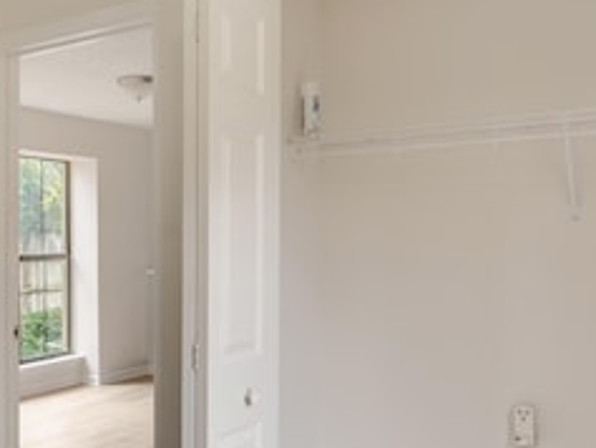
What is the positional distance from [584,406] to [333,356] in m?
0.88

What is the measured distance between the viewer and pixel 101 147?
6542mm

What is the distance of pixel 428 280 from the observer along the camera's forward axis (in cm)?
299

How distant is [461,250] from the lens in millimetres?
2948

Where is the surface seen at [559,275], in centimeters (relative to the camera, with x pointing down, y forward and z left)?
(18, 281, -86)

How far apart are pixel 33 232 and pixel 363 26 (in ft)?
13.7

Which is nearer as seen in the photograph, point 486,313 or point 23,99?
point 486,313

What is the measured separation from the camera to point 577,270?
2784mm

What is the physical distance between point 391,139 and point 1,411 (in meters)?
1.90

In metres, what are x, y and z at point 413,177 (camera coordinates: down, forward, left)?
(-0.18, 3.02, -0.41)

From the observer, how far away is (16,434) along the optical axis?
9.77 ft

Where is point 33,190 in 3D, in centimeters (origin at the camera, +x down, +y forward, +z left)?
(-30, 627, 232)

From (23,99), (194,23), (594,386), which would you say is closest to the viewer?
(194,23)

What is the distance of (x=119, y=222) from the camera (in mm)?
6772

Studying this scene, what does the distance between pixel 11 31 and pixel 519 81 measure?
191 centimetres

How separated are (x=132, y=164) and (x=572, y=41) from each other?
488 cm

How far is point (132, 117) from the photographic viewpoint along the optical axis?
6.49 metres

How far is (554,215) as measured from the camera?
2.81 metres

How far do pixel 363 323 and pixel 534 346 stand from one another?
0.61 metres

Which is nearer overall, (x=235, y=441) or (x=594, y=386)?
(x=235, y=441)

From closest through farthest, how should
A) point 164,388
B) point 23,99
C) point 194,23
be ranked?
point 194,23 → point 164,388 → point 23,99

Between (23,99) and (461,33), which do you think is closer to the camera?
(461,33)

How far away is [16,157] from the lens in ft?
9.90
